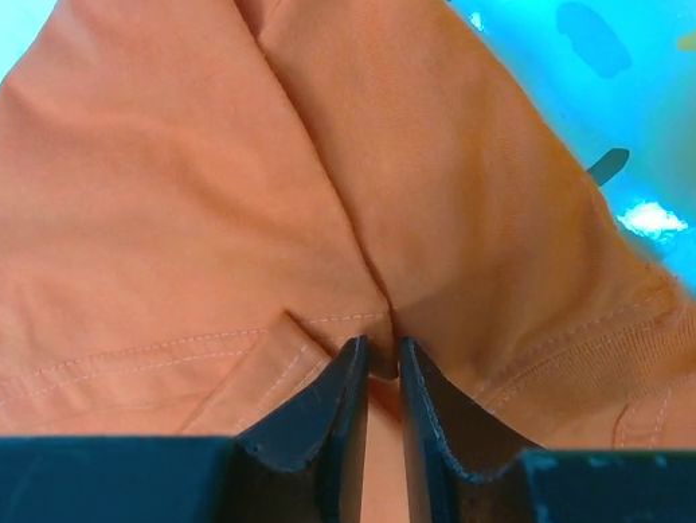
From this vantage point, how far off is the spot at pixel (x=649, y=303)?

Approx. 4.6 inches

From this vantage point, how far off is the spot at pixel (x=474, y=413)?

Approx. 3.5 inches

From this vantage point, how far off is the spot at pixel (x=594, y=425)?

Approx. 5.4 inches

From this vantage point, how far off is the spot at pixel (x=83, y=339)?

Approx. 7.2 inches

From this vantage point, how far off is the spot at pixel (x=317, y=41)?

Approx. 4.7 inches

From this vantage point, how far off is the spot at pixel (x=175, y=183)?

Approx. 5.6 inches

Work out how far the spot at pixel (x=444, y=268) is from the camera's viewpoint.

Approx. 5.3 inches

